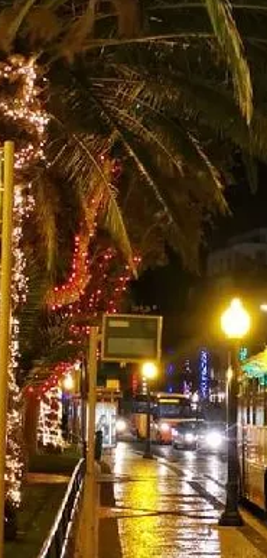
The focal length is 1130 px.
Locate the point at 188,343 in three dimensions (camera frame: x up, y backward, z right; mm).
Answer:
(-2749, -48277, 2351)

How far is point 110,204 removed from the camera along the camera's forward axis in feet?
48.3

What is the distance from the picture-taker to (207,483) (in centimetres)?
2728

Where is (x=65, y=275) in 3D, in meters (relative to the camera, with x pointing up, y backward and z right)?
(0.07, -21.67, -1.30)

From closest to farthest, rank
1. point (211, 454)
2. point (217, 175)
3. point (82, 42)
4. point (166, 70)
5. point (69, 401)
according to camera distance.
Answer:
point (82, 42)
point (166, 70)
point (217, 175)
point (211, 454)
point (69, 401)

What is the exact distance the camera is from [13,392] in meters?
12.7

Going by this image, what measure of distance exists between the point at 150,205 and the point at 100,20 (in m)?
9.40

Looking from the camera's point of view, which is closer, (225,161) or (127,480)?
(225,161)

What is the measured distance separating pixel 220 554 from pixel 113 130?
529 cm

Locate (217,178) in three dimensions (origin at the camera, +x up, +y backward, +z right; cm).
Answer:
(140, -1563, 116)

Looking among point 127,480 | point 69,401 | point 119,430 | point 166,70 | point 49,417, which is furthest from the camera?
point 119,430

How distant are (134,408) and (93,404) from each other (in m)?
58.1

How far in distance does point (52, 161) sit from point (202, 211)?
624 centimetres

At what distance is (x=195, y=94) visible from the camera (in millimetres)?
12779

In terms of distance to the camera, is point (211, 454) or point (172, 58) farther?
point (211, 454)

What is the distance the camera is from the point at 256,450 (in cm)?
1898

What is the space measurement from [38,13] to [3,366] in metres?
5.79

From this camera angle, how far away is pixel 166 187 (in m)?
17.1

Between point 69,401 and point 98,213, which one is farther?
point 69,401

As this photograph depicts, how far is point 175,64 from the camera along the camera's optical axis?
511 inches

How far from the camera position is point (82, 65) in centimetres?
1177

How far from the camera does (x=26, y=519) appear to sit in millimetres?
17493

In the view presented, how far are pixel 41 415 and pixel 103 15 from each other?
25344 mm
